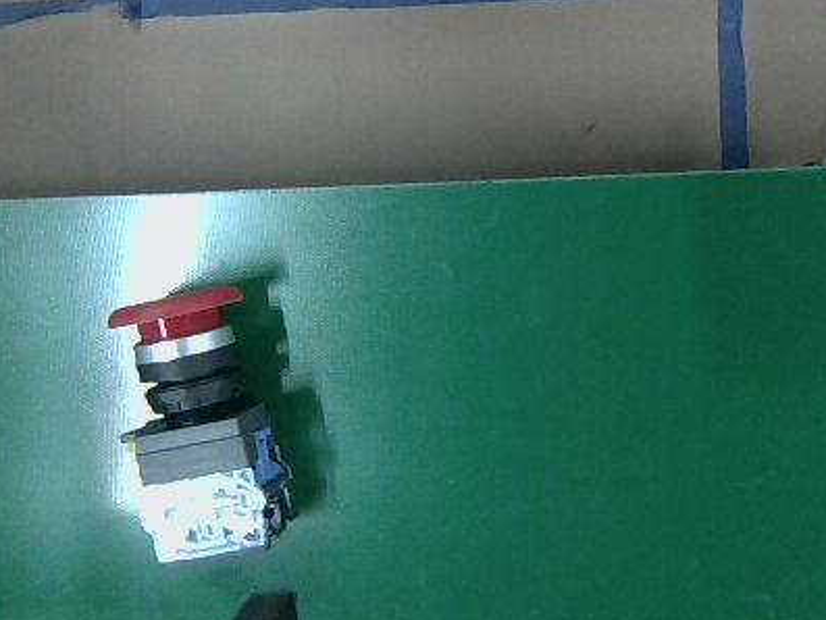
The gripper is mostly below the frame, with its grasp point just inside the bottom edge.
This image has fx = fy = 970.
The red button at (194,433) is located 17 centimetres from the end effector's fingertips.
